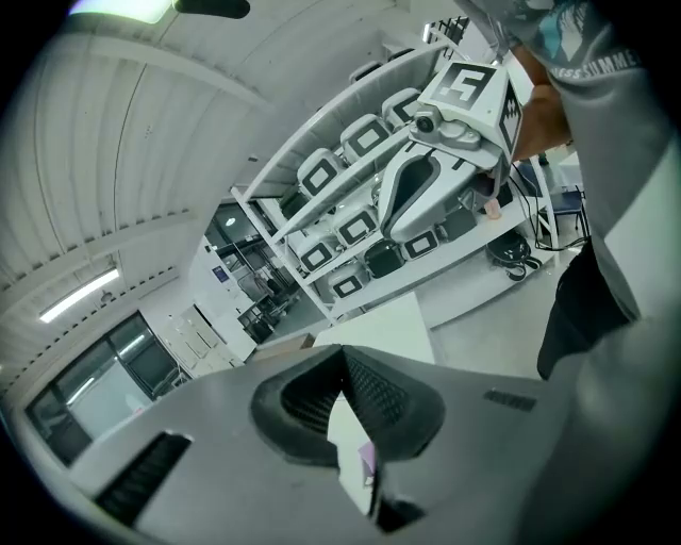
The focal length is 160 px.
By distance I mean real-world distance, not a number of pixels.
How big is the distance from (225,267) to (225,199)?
3.111 m

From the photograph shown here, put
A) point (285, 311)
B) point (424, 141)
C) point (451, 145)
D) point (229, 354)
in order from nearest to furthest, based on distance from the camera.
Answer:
1. point (451, 145)
2. point (424, 141)
3. point (229, 354)
4. point (285, 311)

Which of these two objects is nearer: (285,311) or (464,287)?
(464,287)

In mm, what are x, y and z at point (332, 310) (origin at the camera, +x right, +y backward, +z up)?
(-80, -1400, -351)

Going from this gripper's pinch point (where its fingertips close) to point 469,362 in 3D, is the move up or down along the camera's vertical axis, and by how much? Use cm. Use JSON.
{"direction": "down", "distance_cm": 57.7}

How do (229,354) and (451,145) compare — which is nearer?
(451,145)

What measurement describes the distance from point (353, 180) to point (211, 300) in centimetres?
392.3

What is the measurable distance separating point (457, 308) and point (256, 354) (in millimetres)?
3680

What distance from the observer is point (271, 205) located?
6223 mm

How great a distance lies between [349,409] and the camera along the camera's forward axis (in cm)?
37.9

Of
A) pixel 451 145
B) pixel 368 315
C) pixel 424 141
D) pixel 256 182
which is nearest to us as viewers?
pixel 451 145

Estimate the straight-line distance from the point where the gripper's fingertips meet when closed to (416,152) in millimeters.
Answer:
197

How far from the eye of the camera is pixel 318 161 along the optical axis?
0.890 m

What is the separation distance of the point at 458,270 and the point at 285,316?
376.5 cm

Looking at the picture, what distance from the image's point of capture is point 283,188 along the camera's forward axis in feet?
4.773

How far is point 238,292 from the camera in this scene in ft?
12.803

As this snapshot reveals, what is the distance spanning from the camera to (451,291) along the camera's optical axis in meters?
1.281

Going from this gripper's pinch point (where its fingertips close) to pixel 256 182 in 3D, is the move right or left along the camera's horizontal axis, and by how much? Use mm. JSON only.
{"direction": "left", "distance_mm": 630}

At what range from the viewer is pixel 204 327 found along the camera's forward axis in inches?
100.61

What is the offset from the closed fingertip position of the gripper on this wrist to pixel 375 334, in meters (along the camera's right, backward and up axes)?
(0.129, -0.511, -0.208)

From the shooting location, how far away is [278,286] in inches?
208.79

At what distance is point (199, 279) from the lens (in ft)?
10.205

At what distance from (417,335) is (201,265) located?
15.658ft

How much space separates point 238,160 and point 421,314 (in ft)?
8.152

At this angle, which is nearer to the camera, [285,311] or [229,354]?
[229,354]

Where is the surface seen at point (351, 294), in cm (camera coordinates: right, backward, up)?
(8.9, -139.4, -20.6)

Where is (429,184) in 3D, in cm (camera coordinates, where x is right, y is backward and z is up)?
(8.2, -12.8, 8.1)
